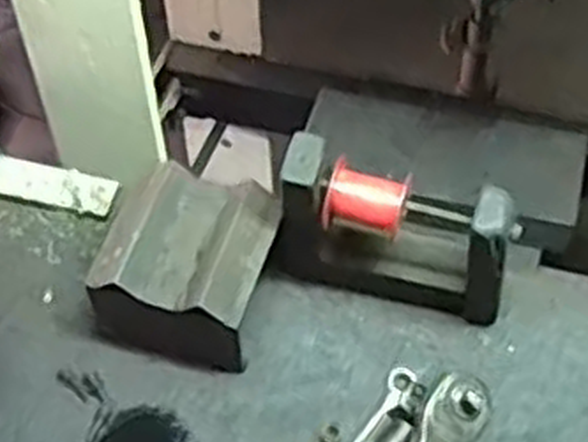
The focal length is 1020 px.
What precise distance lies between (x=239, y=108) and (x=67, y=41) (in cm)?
49.3

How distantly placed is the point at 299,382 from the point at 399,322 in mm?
97

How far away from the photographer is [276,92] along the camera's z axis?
4.582 feet

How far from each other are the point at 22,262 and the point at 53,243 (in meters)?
0.032

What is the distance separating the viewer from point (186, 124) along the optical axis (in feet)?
5.061

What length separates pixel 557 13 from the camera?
227.0 cm

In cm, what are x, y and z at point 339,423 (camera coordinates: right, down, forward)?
(3.4, 15.0, 75.8)

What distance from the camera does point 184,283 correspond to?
748 millimetres

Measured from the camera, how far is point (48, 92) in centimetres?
103.1

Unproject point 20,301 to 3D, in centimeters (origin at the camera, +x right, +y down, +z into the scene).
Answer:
(-22.5, 6.6, 83.4)

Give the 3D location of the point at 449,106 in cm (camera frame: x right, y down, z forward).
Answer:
(18.0, -13.2, 119.4)

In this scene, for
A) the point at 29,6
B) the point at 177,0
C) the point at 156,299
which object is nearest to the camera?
the point at 156,299

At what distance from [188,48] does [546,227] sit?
0.557 metres

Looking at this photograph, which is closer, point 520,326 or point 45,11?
point 520,326

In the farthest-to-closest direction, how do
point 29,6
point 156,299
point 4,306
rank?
point 29,6
point 4,306
point 156,299

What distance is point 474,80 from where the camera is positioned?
1.618m

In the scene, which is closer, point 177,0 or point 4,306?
point 4,306

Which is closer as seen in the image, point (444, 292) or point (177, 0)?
point (444, 292)

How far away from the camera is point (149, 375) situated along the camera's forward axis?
79.1 cm

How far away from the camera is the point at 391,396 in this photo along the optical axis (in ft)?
2.511

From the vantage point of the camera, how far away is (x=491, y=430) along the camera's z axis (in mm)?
752

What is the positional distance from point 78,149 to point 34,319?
0.284 m

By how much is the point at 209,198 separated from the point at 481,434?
26.8 cm
